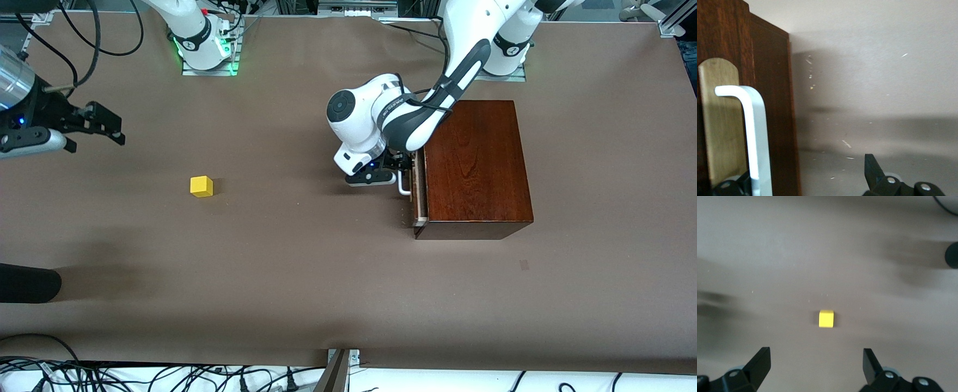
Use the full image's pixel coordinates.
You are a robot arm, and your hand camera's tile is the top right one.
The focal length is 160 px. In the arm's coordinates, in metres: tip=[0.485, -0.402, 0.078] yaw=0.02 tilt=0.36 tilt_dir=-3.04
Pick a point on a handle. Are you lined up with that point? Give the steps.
Handle: pixel (756, 134)
Going straight down, the gripper lands at: (841, 133)
Gap right in the picture ≈ -0.015 m
Gap up in the picture ≈ 0.046 m
Picture right, in the arm's axes = (cos(yaw), sin(yaw)) = (cos(0.02), sin(0.02)) = (1.000, 0.020)
Picture up, in the arm's axes = (-sin(yaw), cos(yaw)) = (-0.020, 1.000)
Move = gap right · picture right + gap up · picture up = -0.015 · (1.000, 0.020) + 0.046 · (-0.020, 1.000) = (-0.016, 0.046) m
Goal = tip + move = (0.485, -0.402) + (-0.016, 0.046) = (0.469, -0.356) m
Length of the move = √((-0.016)² + 0.046²) = 0.049 m
Lined up (within 0.02 m)? 0.049 ≥ 0.02, so no
